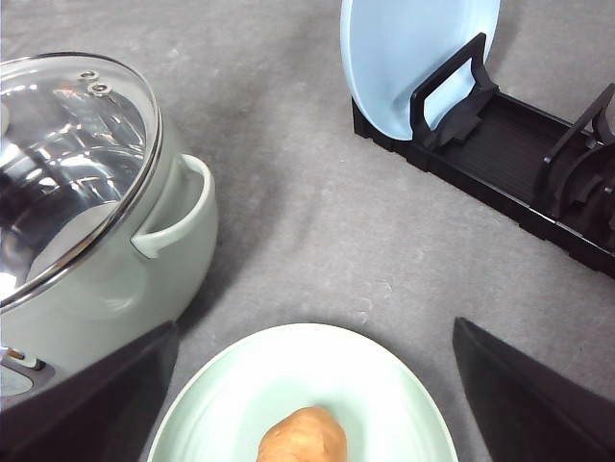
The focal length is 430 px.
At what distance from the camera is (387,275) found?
367 millimetres

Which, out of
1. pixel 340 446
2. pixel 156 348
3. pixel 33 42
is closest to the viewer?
pixel 156 348

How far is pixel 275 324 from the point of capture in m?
0.357

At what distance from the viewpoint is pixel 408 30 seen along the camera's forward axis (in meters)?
0.388

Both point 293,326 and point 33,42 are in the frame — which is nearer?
point 293,326

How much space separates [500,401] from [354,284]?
267 mm

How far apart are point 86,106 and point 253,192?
0.160 meters

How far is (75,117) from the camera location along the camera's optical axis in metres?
0.369

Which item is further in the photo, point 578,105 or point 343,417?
point 578,105

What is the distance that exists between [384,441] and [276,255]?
17.4 cm

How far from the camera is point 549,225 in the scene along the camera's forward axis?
349 mm

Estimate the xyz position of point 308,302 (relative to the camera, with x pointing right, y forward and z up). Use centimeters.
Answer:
(-0.6, 36.3, -6.1)

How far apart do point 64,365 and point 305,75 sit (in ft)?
1.286

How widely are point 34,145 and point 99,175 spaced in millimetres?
57

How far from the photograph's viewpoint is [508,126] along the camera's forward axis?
0.429 m

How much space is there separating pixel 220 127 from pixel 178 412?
12.11 inches

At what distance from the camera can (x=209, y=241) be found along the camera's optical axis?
35.1 cm

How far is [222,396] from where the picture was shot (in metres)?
0.322

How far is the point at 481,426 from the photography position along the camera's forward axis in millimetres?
110

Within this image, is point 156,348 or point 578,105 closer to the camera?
point 156,348

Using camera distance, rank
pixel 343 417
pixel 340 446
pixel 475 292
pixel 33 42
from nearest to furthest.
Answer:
pixel 340 446
pixel 343 417
pixel 475 292
pixel 33 42

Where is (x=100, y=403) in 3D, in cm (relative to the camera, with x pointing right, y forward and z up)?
(-4.2, 8.6, -3.4)

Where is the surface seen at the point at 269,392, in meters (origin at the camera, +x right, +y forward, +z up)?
(-0.035, 0.324, -0.121)
